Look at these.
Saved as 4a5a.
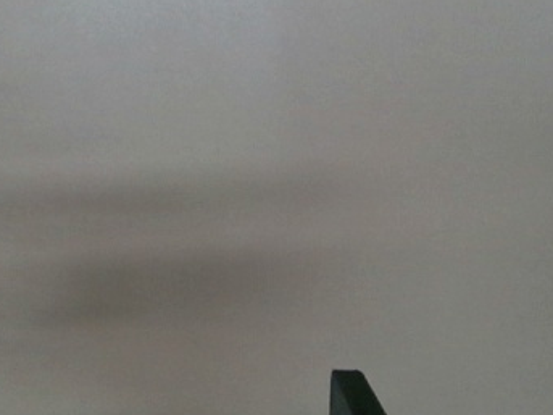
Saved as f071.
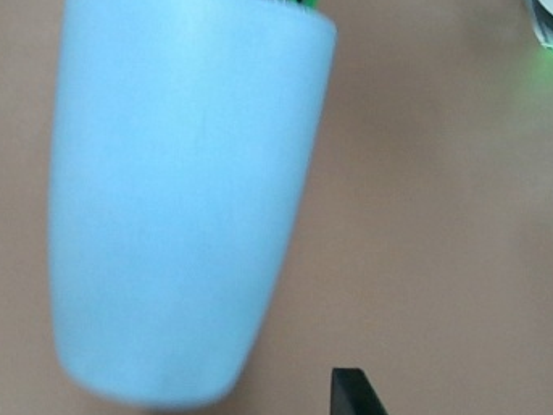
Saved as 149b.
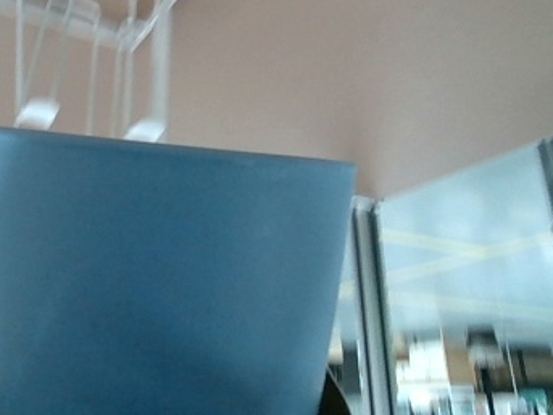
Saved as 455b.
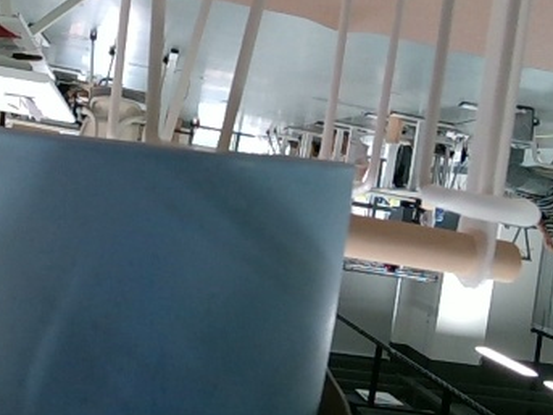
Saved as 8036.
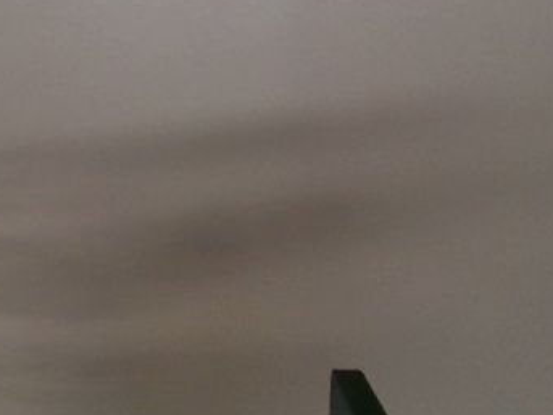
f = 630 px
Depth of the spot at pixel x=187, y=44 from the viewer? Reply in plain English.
The distance from the camera to the spot at pixel x=187, y=44 is 19.7 in.

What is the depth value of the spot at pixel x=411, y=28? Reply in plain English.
The photo places the spot at pixel x=411, y=28 at a depth of 20.0 in.

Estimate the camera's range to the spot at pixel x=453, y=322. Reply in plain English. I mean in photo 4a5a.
The distance from the camera to the spot at pixel x=453, y=322 is 24.5 in.

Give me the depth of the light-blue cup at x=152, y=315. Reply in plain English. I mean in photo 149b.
The light-blue cup at x=152, y=315 appears at a camera distance of 4.3 in.

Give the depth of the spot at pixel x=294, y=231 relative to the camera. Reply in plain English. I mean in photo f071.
From where the picture was taken, the spot at pixel x=294, y=231 is about 24.7 in away.

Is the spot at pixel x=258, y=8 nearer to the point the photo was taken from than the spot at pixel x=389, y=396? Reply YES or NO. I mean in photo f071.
YES

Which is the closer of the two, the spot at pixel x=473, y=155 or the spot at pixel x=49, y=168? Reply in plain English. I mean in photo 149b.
When the spot at pixel x=473, y=155 and the spot at pixel x=49, y=168 are compared by distance to the camera, the closer is the spot at pixel x=49, y=168.

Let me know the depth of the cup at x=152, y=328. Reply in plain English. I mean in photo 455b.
Looking through the camera, the cup at x=152, y=328 is about 4.4 in away.

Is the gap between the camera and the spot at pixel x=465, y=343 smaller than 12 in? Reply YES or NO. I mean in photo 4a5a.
NO

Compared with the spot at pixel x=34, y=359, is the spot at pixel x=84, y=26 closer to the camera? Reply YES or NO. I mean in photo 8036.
YES

